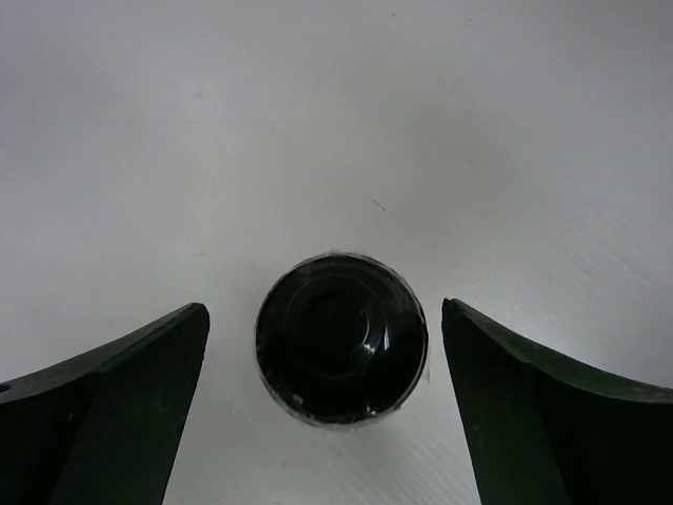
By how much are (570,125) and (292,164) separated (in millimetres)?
179

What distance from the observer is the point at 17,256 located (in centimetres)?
27.1

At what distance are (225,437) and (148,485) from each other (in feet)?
0.453

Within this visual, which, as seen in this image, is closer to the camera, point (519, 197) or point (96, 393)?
point (96, 393)

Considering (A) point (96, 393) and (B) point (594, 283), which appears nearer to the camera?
(A) point (96, 393)

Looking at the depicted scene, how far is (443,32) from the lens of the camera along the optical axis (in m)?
0.289

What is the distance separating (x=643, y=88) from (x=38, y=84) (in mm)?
420

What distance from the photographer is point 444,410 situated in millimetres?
226

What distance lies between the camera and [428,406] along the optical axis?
0.745 feet

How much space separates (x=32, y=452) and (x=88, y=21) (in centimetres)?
35.9

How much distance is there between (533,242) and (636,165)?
0.271 ft

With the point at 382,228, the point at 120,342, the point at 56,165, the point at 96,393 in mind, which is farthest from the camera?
the point at 56,165

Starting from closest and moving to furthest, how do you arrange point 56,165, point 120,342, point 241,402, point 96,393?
point 96,393, point 120,342, point 241,402, point 56,165

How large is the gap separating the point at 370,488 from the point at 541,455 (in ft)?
0.554

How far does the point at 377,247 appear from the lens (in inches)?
9.95

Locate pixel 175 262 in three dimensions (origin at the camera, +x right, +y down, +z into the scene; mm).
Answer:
(-101, 6, 261)

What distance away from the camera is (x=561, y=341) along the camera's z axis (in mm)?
230

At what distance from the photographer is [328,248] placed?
255 millimetres

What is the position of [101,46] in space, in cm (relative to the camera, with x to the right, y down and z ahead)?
(-17.6, -15.5, 31.2)

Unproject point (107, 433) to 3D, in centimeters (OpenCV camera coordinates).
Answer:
(-4.7, 3.7, 8.5)

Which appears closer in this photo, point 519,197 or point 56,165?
point 519,197

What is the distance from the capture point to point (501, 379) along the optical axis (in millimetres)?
94

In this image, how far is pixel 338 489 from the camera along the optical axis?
0.721ft
